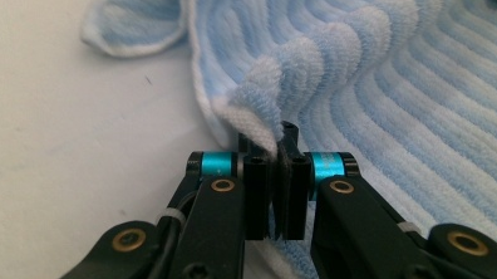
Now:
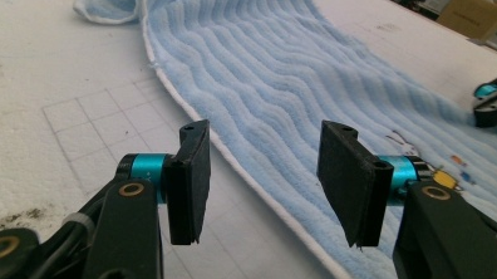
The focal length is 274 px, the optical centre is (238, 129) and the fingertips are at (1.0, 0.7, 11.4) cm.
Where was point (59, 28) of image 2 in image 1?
[65, 79]
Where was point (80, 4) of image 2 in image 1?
[92, 28]
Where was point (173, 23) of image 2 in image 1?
[251, 32]
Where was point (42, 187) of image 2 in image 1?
out of view
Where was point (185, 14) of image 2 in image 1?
[268, 9]
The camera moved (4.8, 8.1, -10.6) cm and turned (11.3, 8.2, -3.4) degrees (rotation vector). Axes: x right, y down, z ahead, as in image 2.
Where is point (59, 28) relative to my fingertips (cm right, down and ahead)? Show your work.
Same point in image 1: (65, 79)
Lens distortion: small
With the camera's turn undone = (65, 79) rotated by (-11.3, -8.2, 3.4) degrees = (11, 119)
Disparity in y = 119 − 28 = 91 px
Pixels from centre = 119 − 129 = -10 px
Depth = (focal length × move down − pixels from centre × move ahead) ÷ disparity = (274 × 8.1 − (-10) × (-10.6)) ÷ 91 = (2219.4 − 106) ÷ 91 = 2113.4 ÷ 91 = 23.2 cm
Right of the camera ≈ -15.4 cm
Down from the camera ≈ -8.7 cm
From the fingertips = (right, down, depth) − fingertips = (-15.4, -8.7, 23.2) − (1.0, 0.7, 11.4) = (-16.4, -9.4, 11.8) cm
Between the fingers? no
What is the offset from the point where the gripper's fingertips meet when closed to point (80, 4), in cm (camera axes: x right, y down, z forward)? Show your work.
Same point in image 1: (92, 28)
Lens distortion: small
With the camera's turn undone = (92, 28) rotated by (-11.3, -8.2, 3.4) degrees = (53, 70)
Disparity in y = 70 − 4 = 66 px
Pixels from centre = 70 − 129 = -59 px
Depth = (focal length × move down − pixels from centre × move ahead) ÷ disparity = (274 × 8.1 − (-59) × (-10.6)) ÷ 66 = (2219.4 − 625.4) ÷ 66 = 1594 ÷ 66 = 24.2 cm
Right of the camera ≈ -14.1 cm
Down from the camera ≈ -11.2 cm
From the fingertips = (right, down, depth) − fingertips = (-14.1, -11.2, 24.2) − (1.0, 0.7, 11.4) = (-15.1, -11.9, 12.8) cm
Between the fingers? no
